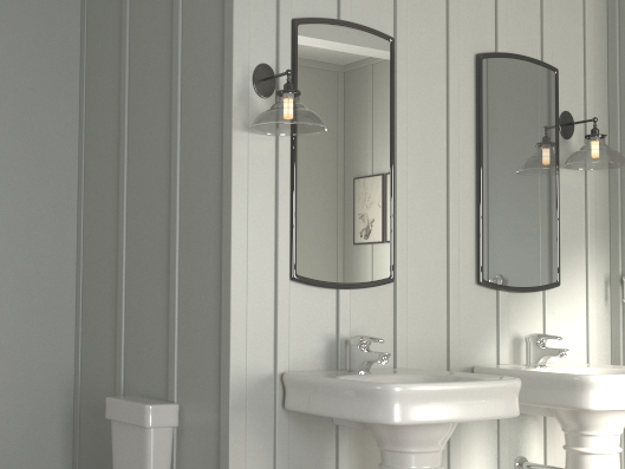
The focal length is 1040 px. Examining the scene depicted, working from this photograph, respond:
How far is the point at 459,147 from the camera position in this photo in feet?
12.3

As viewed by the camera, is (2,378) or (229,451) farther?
(2,378)

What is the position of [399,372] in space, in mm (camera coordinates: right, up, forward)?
(280, -446, 3389)

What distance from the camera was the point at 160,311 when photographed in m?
3.53

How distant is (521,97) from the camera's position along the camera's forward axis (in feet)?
12.9

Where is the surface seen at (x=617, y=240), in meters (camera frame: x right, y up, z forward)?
(1.19, -0.02, 4.18)

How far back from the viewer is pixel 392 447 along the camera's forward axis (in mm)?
3048

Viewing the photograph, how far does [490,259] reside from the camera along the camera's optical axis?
379 cm

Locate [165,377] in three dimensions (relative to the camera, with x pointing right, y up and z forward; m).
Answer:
(-0.49, -0.48, 3.48)

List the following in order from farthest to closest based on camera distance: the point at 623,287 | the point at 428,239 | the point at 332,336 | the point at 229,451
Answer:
the point at 623,287 → the point at 428,239 → the point at 332,336 → the point at 229,451

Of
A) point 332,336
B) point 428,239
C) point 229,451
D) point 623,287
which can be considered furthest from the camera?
point 623,287

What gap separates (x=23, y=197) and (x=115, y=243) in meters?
0.45

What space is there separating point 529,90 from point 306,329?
1339mm

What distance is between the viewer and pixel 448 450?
3647 millimetres

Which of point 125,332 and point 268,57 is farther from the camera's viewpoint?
point 125,332

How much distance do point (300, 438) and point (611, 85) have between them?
6.50 ft

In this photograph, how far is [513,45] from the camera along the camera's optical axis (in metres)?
3.94

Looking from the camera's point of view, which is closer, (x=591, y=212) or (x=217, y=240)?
(x=217, y=240)

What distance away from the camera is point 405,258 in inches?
140

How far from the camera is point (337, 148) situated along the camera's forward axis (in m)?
3.41

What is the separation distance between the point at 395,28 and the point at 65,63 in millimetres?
1373

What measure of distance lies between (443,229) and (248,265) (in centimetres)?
82

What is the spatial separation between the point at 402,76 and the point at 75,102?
137 cm
